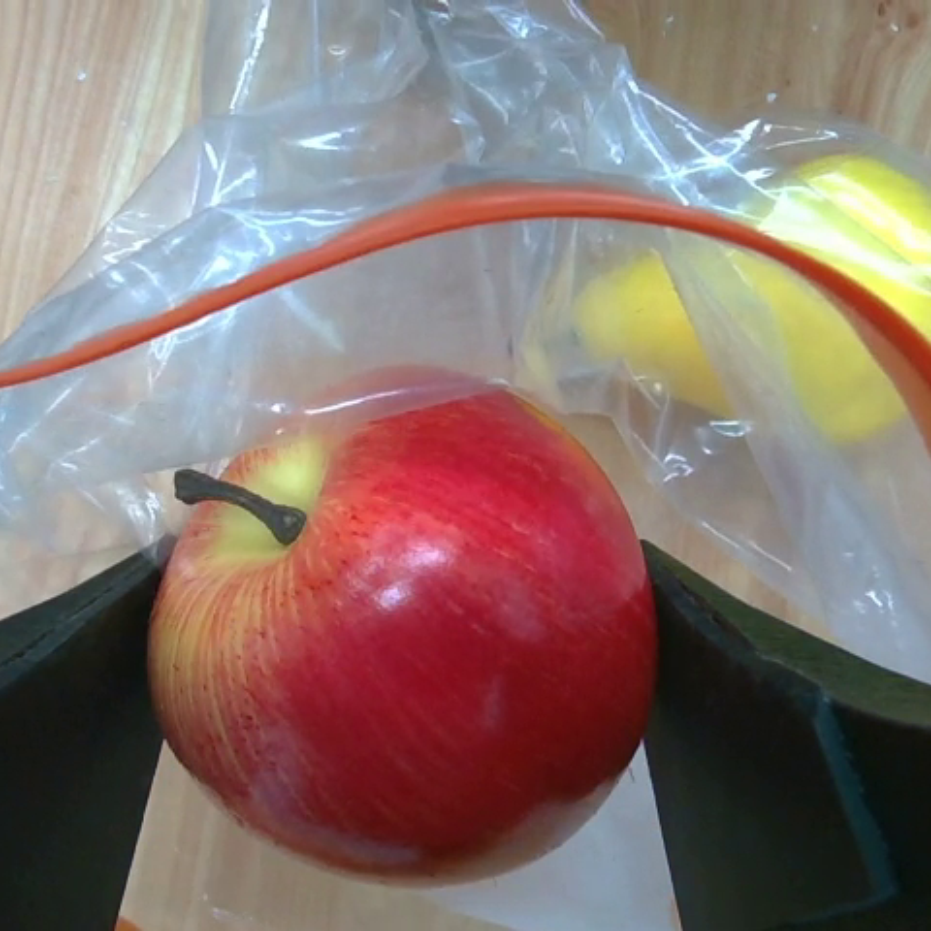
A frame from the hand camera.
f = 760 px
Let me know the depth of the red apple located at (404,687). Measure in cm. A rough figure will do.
9 cm, roughly.
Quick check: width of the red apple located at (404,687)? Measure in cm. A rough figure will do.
About 7 cm.
